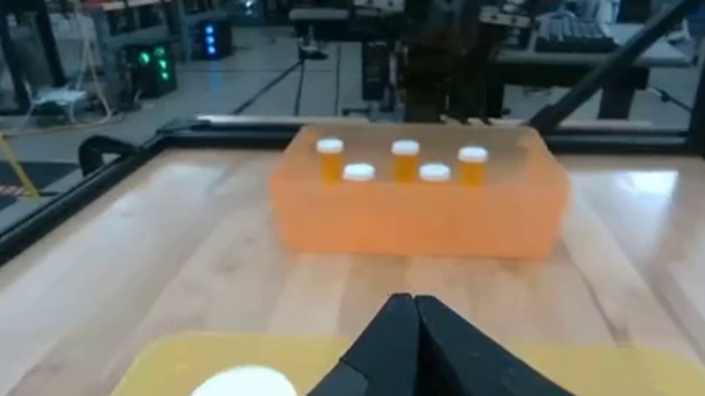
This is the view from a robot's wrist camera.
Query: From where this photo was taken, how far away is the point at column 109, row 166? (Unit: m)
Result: The point at column 109, row 166 sits about 0.641 m away.
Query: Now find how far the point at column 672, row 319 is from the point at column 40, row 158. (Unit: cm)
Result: approx 362.1 cm
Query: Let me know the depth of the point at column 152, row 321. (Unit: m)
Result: 0.378 m, roughly.
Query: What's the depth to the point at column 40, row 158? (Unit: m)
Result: It's about 3.280 m away.
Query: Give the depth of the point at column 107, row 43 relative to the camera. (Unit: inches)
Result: Approximately 164.0 in.
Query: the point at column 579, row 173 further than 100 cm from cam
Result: no
